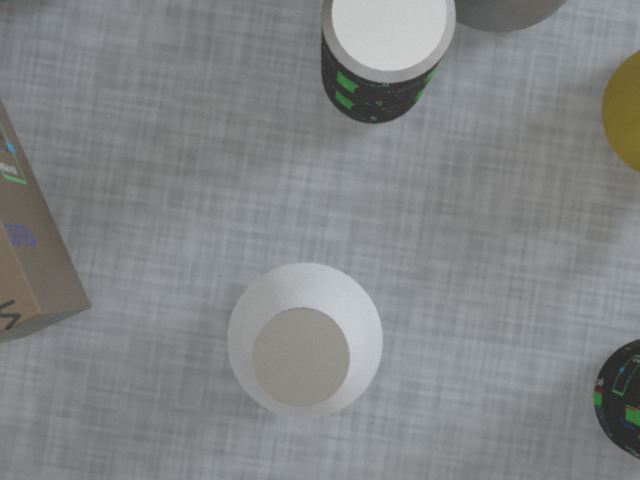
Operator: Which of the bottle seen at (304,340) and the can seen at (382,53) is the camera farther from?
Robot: The more distant is the can.
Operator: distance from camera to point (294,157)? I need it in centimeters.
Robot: I'd say 58.7 cm.
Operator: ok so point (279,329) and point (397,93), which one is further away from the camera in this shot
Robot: Probably point (397,93).
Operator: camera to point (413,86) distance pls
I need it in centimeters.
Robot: Close to 48.5 cm.
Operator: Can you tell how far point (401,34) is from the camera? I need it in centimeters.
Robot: About 45.4 cm.
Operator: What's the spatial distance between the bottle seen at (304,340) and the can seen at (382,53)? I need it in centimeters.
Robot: Looks like 14.7 cm.
